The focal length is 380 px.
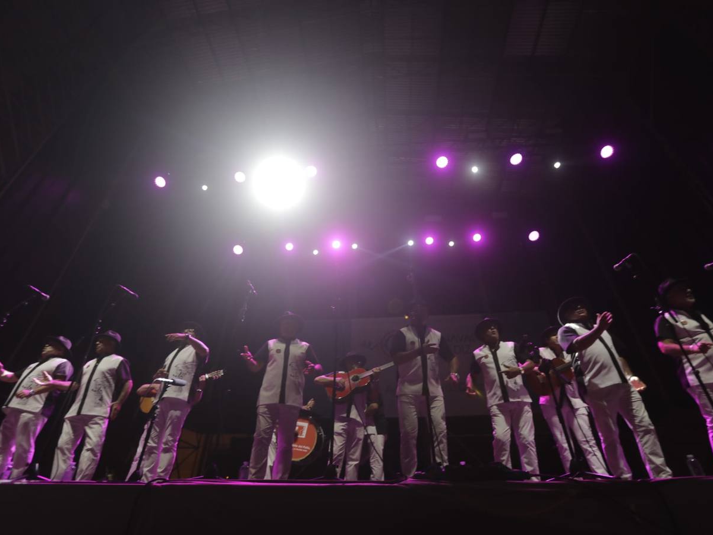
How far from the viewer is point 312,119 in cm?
697

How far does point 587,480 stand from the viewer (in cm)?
204

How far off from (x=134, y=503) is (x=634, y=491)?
8.24ft

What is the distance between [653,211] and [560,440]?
144 inches

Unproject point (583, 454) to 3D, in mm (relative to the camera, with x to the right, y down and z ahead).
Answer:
(2582, 2128, 4315)

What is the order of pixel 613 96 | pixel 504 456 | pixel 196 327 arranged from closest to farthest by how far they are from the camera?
1. pixel 504 456
2. pixel 196 327
3. pixel 613 96

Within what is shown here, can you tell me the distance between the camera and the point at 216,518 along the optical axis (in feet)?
6.08

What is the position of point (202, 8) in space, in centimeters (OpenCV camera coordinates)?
(-212, -355, 522)

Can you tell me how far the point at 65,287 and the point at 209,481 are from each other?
14.9 feet

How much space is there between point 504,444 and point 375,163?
18.4ft

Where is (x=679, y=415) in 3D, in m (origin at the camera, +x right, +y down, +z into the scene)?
(4.53, 2.07, 5.31)

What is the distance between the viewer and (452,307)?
807 cm

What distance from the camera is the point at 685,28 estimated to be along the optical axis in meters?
4.89

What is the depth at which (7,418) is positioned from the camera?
13.8ft

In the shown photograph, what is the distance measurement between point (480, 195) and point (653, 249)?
3.38m

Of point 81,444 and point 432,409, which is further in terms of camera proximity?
point 81,444

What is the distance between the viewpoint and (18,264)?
178 inches

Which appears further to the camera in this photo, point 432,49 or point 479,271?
point 479,271

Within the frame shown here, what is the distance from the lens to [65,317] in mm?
5294

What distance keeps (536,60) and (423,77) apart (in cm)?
175

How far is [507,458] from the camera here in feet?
13.2

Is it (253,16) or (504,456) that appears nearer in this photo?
(504,456)

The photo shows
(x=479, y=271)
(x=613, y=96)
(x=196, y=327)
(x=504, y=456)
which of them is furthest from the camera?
(x=479, y=271)
